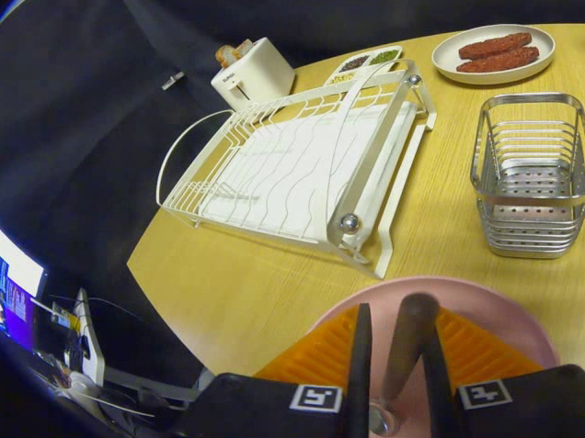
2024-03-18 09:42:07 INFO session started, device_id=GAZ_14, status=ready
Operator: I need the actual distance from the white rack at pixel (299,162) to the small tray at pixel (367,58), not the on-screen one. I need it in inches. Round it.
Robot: 12 inches
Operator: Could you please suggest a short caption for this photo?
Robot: Gripper above a kitchen-style tabletop
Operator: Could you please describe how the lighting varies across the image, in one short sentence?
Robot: The tabletop is brightly lit, while the background on the left is very dark.
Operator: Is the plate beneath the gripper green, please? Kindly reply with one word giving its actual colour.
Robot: Pink
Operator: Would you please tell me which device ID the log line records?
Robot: GAZ_14
